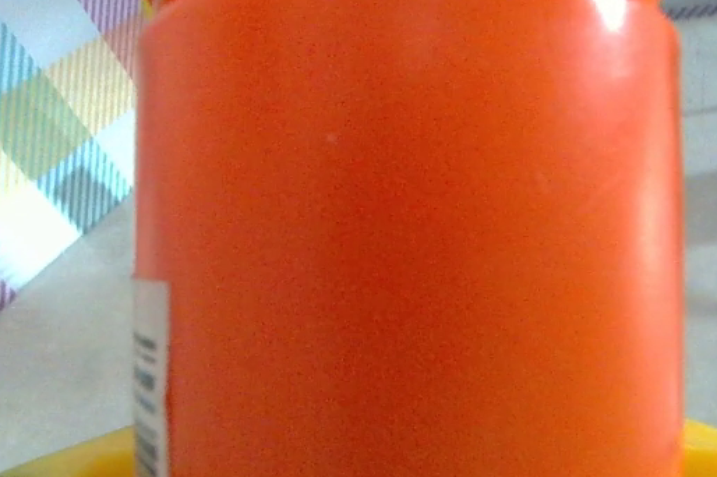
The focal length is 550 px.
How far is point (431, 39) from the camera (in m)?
0.04
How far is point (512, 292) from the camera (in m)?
0.04
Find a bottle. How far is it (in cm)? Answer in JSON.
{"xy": [405, 255], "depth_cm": 4.4}
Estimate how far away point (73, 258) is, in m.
0.59
